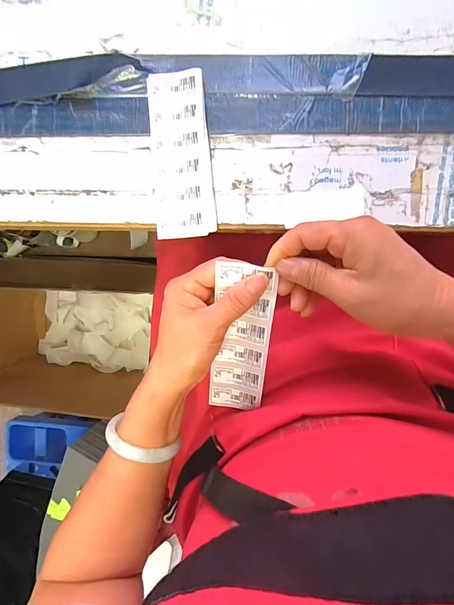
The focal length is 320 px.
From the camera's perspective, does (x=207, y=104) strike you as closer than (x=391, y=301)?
No

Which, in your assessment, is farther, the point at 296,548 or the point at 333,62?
the point at 333,62

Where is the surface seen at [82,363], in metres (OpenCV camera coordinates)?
(-0.497, 0.210, 1.119)

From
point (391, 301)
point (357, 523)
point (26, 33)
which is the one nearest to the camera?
point (357, 523)

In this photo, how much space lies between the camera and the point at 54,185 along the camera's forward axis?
344 millimetres

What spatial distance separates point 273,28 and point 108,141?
19.6cm

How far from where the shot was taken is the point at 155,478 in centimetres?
29.3

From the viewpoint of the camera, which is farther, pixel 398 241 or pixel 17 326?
pixel 17 326

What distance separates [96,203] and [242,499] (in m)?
0.308

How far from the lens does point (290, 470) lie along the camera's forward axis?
242mm

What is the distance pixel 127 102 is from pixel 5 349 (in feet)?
2.959

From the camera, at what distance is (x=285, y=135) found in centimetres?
31.9

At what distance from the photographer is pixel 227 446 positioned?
0.304 m

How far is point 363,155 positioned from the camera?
31.4 centimetres

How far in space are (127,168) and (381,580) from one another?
0.369 m

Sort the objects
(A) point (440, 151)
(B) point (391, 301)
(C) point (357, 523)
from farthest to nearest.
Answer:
1. (A) point (440, 151)
2. (B) point (391, 301)
3. (C) point (357, 523)

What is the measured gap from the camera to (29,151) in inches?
13.57

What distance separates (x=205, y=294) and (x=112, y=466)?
0.169 m

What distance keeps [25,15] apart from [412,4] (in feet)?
1.262

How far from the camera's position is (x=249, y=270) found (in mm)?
258

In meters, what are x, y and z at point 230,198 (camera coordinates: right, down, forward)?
(0.004, -0.105, 0.327)

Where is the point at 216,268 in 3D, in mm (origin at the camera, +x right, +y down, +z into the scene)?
(-9, -27, 260)

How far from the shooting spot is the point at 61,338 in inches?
43.27
